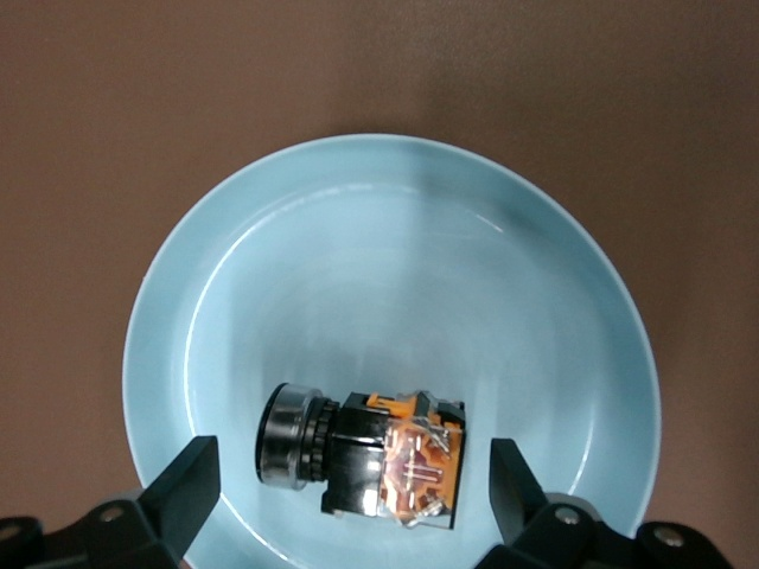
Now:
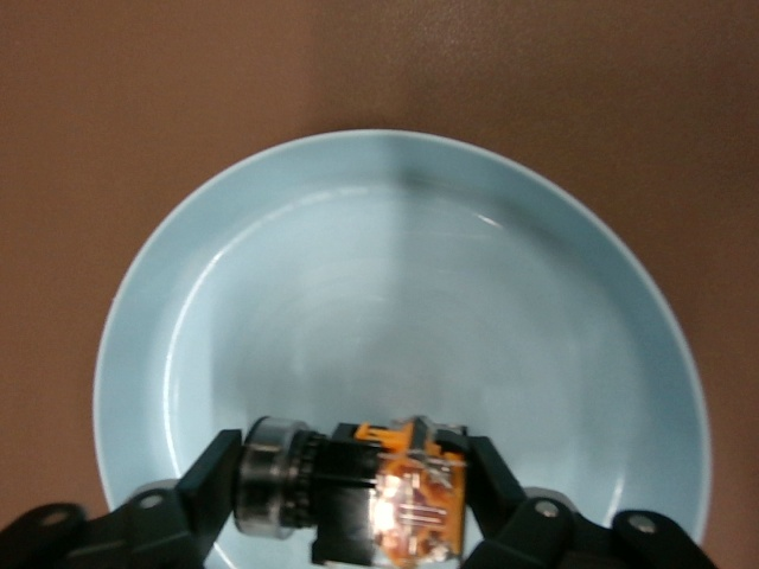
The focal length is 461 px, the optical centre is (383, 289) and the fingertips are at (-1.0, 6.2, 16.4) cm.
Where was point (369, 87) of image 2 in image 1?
[386, 91]
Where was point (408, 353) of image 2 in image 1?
[410, 333]
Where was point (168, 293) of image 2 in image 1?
[191, 276]
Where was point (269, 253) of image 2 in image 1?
[284, 240]
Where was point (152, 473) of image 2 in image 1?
[172, 438]
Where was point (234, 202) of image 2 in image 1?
[252, 194]
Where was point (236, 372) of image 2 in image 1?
[253, 345]
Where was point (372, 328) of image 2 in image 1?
[378, 310]
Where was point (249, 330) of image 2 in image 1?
[266, 307]
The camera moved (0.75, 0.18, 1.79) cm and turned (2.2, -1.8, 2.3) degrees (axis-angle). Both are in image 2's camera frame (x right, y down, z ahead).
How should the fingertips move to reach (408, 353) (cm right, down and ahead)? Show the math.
In image 1: (410, 333)
Lens distortion: small
With the camera's turn undone = (410, 333) rotated by (-2.2, 1.8, -2.3) degrees = (427, 350)
Parallax in x = 427 - 408 = 19 px
Pixels from centre = 427 - 383 = 44 px
Depth = (focal length * move right - pixels from centre * move ahead) / parallax = (461 * 0.75 - 44 * 1.79) / 19 = (345.75 - 78.76) / 19 = 266.99 / 19 = 14.1 cm
Right of the camera = (x - centre x) * depth / focal length = (408 - 383) * 14.1 / 461 = 0.8 cm
Down from the camera = (y - centre y) * depth / focal length = (353 - 289) * 14.1 / 461 = 2.0 cm
Offset = (right, down, depth) - fingertips = (0.8, 2.0, 14.1) - (-1.0, 6.2, 16.4) = (1.8, -4.2, -2.3) cm
Would closing now pinch that exact spot? no
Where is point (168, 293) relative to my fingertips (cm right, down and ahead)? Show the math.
In image 1: (191, 276)
Lens distortion: small
With the camera's turn undone = (191, 276) rotated by (-2.2, 1.8, -2.3) degrees = (208, 301)
Parallax in x = 208 - 168 = 40 px
Pixels from centre = 208 - 383 = -175 px
Depth = (focal length * move right - pixels from centre * move ahead) / parallax = (461 * 0.75 - (-175) * 1.79) / 40 = (345.75 - (-313.25)) / 40 = 659 / 40 = 16.5 cm
Right of the camera = (x - centre x) * depth / focal length = (168 - 383) * 16.5 / 461 = -7.7 cm
Down from the camera = (y - centre y) * depth / focal length = (293 - 289) * 16.5 / 461 = 0.1 cm
Offset = (right, down, depth) - fingertips = (-7.7, 0.1, 16.5) - (-1.0, 6.2, 16.4) = (-6.7, -6.1, 0.1) cm
Would closing now pinch that exact spot? no
